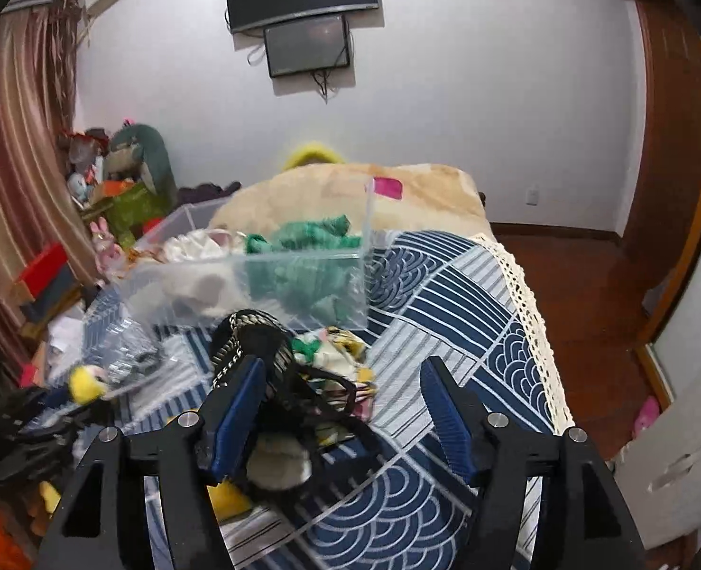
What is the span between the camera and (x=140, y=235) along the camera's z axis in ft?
3.371

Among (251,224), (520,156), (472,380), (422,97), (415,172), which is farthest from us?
(520,156)

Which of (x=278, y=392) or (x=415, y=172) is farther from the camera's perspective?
(x=415, y=172)

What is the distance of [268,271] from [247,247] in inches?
2.76

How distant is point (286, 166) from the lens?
1.466m

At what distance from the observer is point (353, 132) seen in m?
1.360

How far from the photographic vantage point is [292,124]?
52.87 inches

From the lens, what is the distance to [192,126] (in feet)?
4.352

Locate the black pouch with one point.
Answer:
[264,355]

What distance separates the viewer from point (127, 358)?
0.191 m

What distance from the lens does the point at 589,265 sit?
4.444ft

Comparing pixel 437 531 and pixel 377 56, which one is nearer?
pixel 437 531

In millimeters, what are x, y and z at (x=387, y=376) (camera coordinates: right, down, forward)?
(25, 60, 186)

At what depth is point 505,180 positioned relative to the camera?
1.429 meters

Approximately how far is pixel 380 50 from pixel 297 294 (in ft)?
4.714

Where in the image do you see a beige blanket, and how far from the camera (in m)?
(349, 189), 0.711 m

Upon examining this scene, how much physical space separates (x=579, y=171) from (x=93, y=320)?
7.138 feet

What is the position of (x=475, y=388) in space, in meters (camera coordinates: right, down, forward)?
(0.075, 0.062, 0.157)

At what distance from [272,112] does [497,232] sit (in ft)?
4.777
